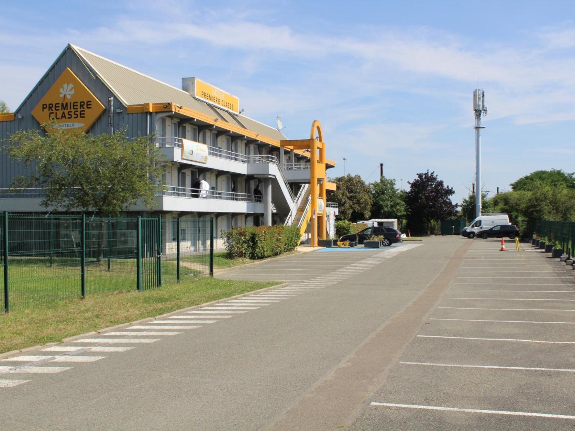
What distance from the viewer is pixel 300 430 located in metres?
5.61

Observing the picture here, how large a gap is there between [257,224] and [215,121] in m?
13.1

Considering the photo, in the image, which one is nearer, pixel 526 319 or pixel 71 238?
pixel 526 319

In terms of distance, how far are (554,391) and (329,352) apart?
330 cm

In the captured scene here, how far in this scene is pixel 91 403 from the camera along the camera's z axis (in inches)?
258

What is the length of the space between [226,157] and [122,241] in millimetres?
27947

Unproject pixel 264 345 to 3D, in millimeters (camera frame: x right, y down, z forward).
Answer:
(-379, 2143, 9838)

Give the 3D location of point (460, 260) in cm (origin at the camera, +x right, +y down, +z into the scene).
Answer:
(870, 228, 3027)

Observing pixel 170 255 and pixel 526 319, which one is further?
pixel 170 255

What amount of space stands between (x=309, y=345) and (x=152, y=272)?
29.9 feet

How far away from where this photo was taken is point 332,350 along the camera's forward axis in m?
9.39

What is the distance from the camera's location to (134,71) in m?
41.6

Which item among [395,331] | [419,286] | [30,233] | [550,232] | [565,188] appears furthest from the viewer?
[565,188]

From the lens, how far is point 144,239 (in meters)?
17.6

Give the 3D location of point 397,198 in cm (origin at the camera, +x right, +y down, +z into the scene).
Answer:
(1472, -229, 8011)

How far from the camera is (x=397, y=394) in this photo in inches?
269

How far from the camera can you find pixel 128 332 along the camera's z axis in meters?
11.3

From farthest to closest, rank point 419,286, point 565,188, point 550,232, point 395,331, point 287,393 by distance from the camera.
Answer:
point 565,188 → point 550,232 → point 419,286 → point 395,331 → point 287,393

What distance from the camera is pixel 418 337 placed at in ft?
34.7

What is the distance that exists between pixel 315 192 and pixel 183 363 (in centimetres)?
3796

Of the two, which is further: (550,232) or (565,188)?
(565,188)

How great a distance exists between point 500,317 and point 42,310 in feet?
32.1

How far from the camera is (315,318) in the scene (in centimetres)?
1286
